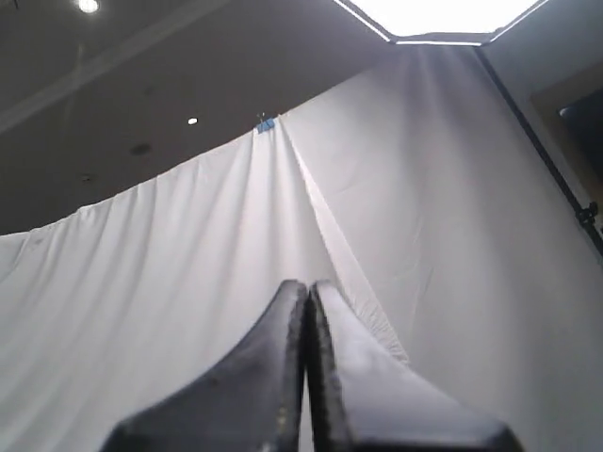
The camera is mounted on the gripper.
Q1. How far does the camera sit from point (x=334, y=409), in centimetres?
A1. Approximately 6.1 cm

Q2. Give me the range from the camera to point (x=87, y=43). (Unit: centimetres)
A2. Approximately 233.8 cm

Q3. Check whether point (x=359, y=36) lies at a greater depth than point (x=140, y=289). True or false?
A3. True

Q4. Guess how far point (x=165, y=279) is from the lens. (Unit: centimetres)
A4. Approximately 85.0 cm

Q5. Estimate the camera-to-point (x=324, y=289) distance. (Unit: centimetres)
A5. Approximately 10.8 cm

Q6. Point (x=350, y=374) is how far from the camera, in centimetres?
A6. Approximately 7.1 cm

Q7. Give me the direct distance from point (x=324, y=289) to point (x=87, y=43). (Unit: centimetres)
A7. Approximately 261.0 cm

